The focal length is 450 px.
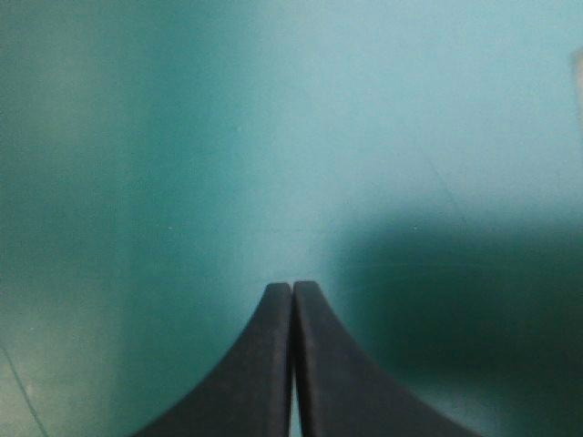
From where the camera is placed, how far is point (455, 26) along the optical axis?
0.348 meters

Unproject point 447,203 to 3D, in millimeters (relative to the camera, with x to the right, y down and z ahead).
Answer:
(109, 5, 309)

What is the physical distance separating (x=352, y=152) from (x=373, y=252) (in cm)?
7.0

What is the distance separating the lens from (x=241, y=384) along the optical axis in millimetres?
72

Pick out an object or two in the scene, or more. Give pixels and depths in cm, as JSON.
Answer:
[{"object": "teal-green cover", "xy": [274, 137], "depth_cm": 30.5}]

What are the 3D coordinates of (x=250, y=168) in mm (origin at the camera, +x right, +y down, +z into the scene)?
(-25, -18, 297)

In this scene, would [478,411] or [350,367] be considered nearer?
[350,367]

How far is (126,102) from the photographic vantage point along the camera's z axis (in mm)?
298

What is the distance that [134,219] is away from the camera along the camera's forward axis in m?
0.280

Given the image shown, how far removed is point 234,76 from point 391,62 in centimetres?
11.5

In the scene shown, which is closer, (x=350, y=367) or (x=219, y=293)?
(x=350, y=367)

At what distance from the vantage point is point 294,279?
283 mm

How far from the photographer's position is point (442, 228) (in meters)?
0.304

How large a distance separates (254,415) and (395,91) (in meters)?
0.295

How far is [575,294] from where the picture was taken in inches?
11.93

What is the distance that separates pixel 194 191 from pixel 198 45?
10.6cm

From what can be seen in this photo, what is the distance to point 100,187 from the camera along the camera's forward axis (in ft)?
0.926

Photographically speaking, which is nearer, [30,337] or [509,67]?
[30,337]
